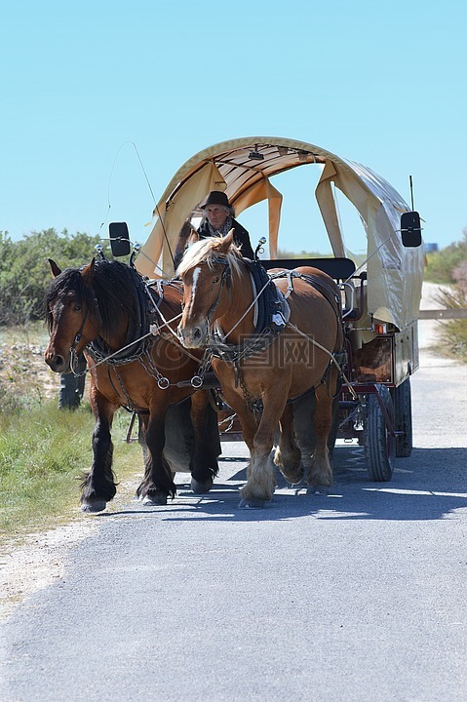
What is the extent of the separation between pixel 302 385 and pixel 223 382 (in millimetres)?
1130

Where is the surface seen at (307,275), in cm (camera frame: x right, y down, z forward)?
(64, -65, 1829)

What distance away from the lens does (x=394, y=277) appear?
20.1 meters

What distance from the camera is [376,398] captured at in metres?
18.7

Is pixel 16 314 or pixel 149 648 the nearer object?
pixel 149 648

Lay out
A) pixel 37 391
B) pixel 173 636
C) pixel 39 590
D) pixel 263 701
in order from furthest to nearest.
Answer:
1. pixel 37 391
2. pixel 39 590
3. pixel 173 636
4. pixel 263 701

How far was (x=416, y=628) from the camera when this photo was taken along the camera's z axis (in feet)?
30.1

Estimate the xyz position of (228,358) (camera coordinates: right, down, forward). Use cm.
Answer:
(-4, 5, 1531)

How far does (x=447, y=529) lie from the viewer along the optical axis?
13.5 metres

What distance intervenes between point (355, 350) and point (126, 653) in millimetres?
11665

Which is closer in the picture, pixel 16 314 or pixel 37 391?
pixel 37 391

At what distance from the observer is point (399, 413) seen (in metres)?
22.5

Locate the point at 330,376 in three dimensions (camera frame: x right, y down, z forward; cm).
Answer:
(82, 22, 1794)

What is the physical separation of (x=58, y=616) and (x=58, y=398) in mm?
21719

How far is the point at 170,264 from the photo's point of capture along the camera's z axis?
20.5m

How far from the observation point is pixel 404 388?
22.6m

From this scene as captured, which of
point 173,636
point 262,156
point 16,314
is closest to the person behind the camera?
point 173,636

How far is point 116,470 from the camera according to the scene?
21.7 metres

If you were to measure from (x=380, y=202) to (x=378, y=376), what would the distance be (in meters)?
1.72

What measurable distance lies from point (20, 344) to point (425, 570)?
29.0 metres

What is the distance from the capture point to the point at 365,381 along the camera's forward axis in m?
20.2

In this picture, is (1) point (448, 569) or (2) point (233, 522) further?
(2) point (233, 522)

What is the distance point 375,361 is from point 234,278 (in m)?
5.17
